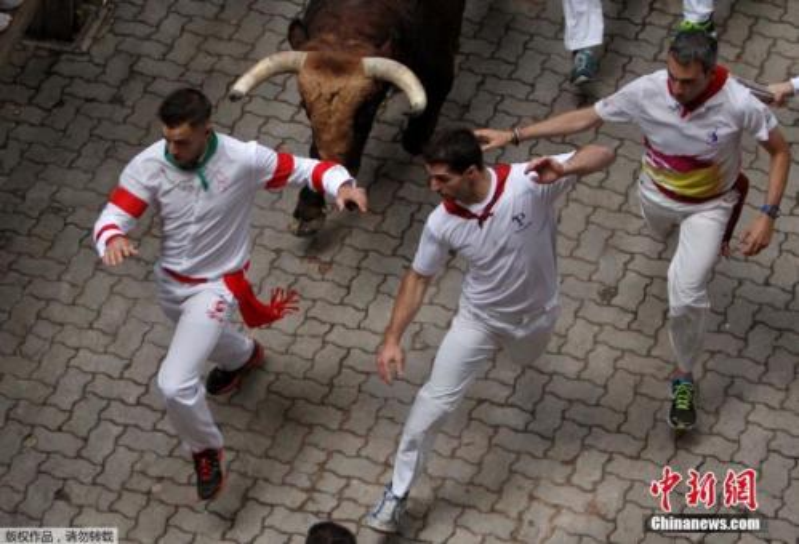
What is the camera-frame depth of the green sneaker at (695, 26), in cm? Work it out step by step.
Edges: (679, 24), (717, 33)
Actual size parallel to the image plane ~ 25.2 cm
Apparent size = sqrt((717 - 679)**2 + (33 - 24)**2) = 39 px
Focal length ~ 1940 px
Distance from the camera = focal length * actual size / apparent size = 1940 * 25.2 / 39 = 1253.5 cm
